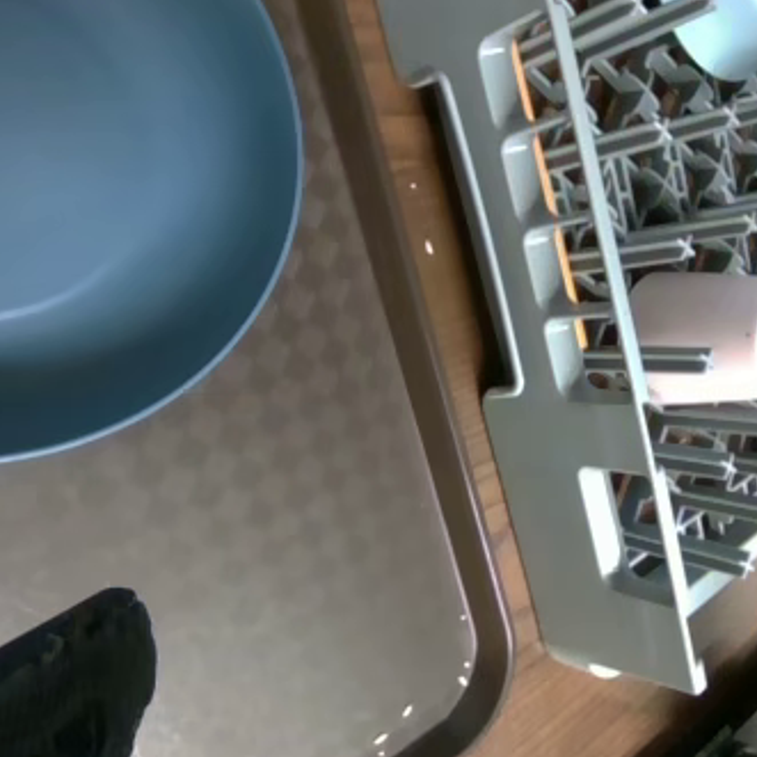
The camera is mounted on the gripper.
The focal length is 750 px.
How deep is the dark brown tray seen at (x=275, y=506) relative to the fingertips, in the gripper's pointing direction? Approx. 18.3 cm.
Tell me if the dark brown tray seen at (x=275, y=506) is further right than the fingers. Nope.
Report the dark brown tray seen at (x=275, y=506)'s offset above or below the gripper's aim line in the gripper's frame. Down: 12.0 cm.
